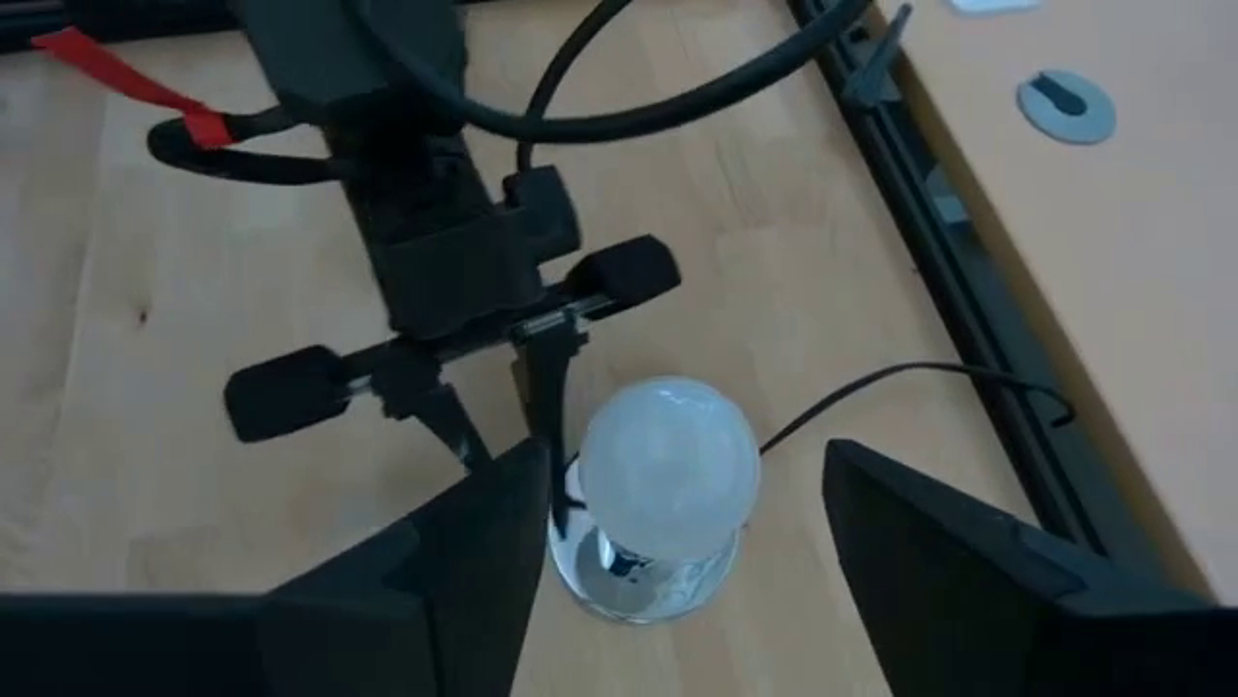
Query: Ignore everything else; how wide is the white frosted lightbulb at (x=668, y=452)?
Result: 59 millimetres.
